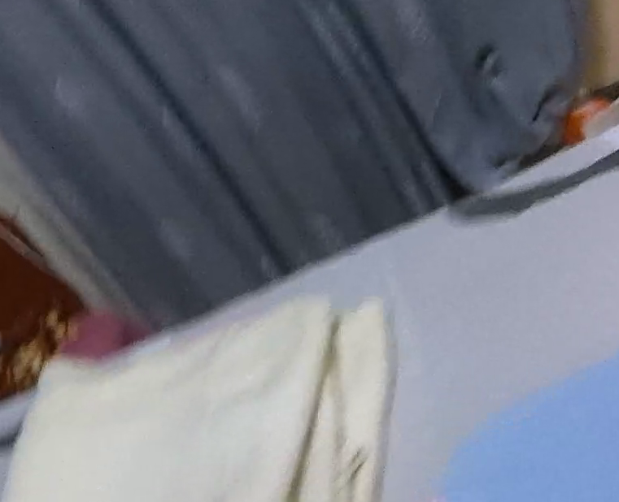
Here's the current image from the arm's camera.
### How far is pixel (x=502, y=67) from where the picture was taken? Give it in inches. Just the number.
40.0

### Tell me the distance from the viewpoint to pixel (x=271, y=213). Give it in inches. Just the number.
48.5

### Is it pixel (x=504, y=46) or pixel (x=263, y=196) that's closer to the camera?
pixel (x=504, y=46)

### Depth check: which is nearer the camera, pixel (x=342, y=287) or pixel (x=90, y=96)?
pixel (x=342, y=287)

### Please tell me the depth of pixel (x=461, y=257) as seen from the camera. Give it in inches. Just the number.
12.1

